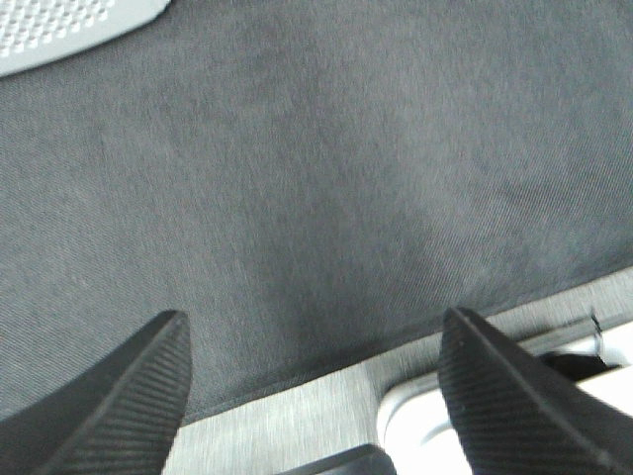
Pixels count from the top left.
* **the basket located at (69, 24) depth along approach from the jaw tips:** 26.6 cm
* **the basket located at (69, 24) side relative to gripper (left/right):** left
